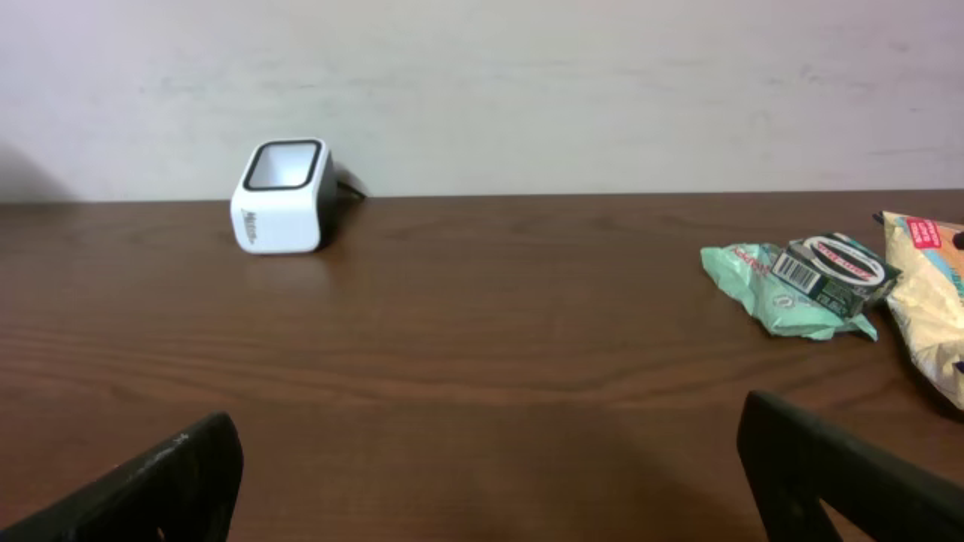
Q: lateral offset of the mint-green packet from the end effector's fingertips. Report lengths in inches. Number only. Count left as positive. -8.4
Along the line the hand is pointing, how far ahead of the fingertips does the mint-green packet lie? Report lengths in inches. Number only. 11.7
